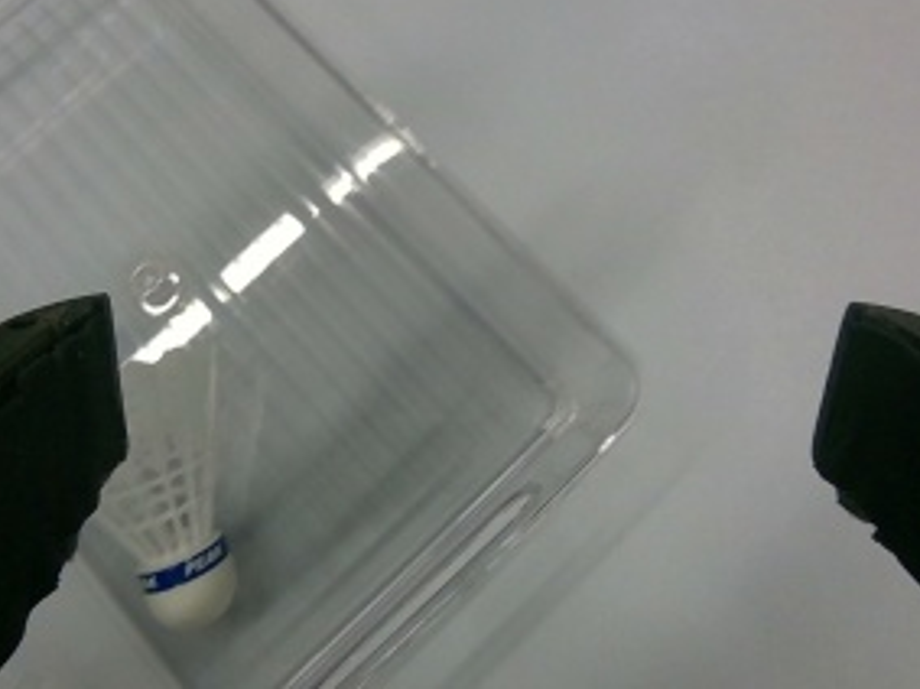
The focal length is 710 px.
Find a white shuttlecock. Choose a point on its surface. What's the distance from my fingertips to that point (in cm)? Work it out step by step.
Where the fingertips would meet: at (463, 346), depth ≈ 11.4 cm
White shuttlecock: at (157, 511), depth ≈ 22.3 cm
Ahead = object depth - fingertip depth = 22.3 - 11.4 = 10.9 cm
Right of the fingertips ≈ -8.7 cm
Down from the fingertips ≈ 6.0 cm
Total distance = √(ahead² + right² + down²) = √(10.9² + (-8.7)² + 6.0²) = 15.2 cm
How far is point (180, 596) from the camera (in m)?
0.21
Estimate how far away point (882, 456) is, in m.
0.08
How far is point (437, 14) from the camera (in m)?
0.26
